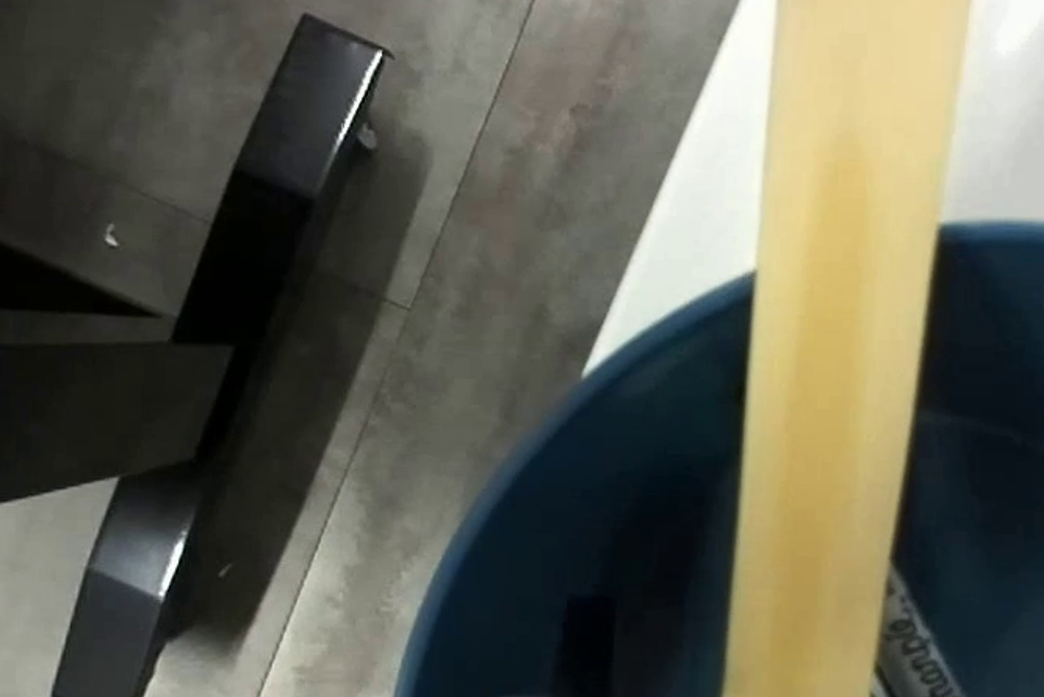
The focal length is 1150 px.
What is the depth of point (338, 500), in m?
1.07
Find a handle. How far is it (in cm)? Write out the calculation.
Position in the image: (838, 340)
Edges: (746, 399), (912, 419)
Span in the image = √((912 − 746)² + (419 − 399)²) = 167 px
Physical span ≈ 2.2 cm
Depth = focal length × physical span / span in the image = 1150 × 2.2 / 167 = 15.1 cm
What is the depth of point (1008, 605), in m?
0.22
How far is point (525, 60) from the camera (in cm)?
100.9
